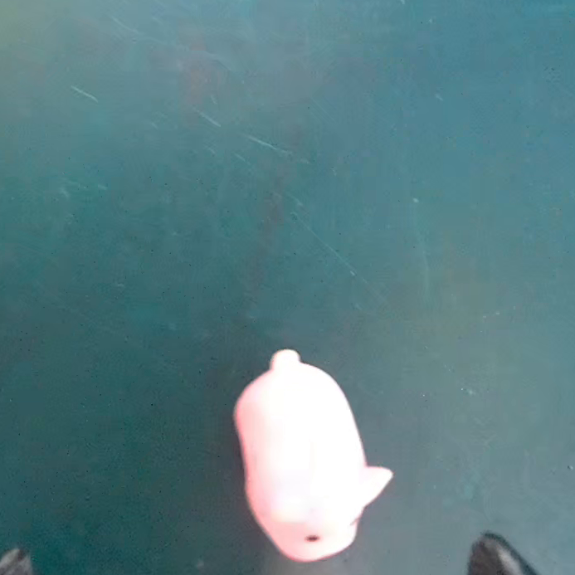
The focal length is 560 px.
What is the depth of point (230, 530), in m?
0.148
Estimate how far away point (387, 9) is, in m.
0.201
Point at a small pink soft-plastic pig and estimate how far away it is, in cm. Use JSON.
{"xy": [315, 481], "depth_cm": 13.7}
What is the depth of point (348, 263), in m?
0.174
